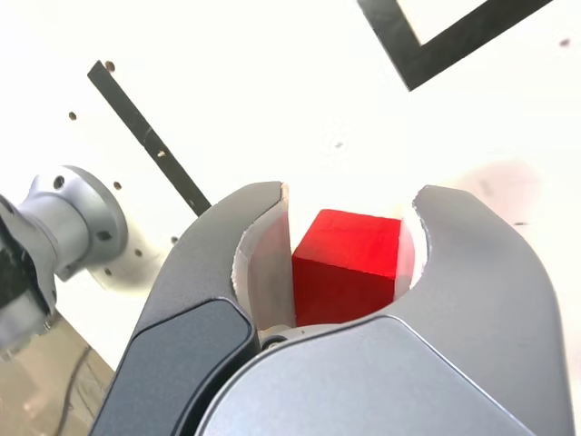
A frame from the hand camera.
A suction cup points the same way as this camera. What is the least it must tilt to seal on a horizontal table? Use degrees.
32°
